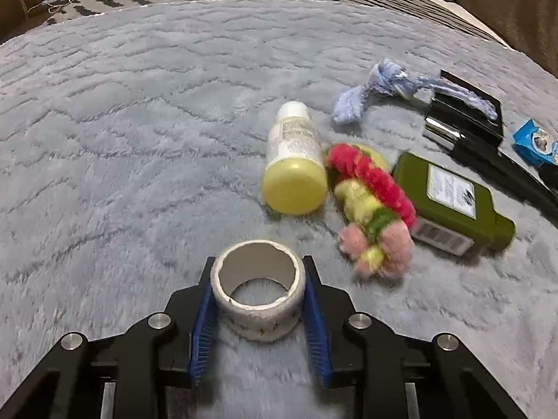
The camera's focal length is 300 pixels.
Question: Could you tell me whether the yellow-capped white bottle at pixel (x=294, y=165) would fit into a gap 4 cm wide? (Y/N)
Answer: Y

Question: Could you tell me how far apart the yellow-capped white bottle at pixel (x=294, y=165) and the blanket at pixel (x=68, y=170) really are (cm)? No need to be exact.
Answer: 14 cm

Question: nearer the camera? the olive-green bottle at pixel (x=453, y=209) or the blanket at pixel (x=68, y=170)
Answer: The olive-green bottle

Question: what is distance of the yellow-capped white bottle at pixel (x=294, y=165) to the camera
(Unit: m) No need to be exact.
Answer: 0.13 m

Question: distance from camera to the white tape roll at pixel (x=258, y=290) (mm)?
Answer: 120 mm

